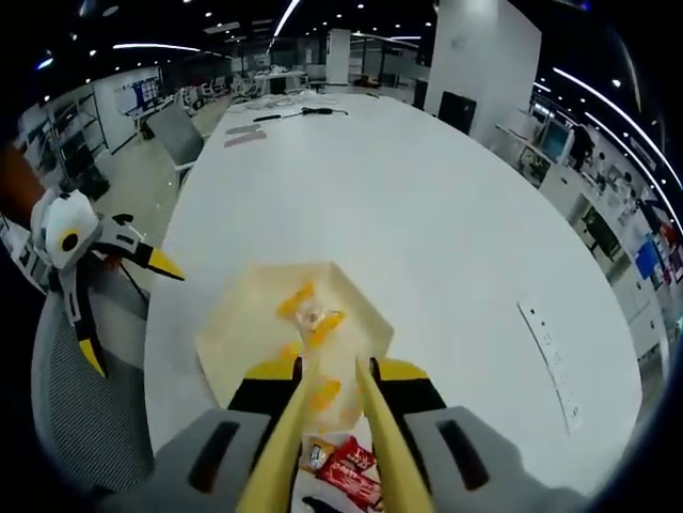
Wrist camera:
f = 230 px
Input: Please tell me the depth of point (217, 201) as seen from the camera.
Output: The distance from the camera to point (217, 201) is 16.3 inches.
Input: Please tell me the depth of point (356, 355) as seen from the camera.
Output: The distance from the camera to point (356, 355) is 9.3 inches.
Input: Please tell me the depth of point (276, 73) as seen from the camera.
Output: The distance from the camera to point (276, 73) is 149.7 inches.
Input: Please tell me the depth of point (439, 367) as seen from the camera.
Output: The distance from the camera to point (439, 367) is 9.1 inches.
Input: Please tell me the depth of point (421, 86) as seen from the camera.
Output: The distance from the camera to point (421, 86) is 97.6 inches.
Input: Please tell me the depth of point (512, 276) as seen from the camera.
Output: The distance from the camera to point (512, 276) is 12.8 inches.
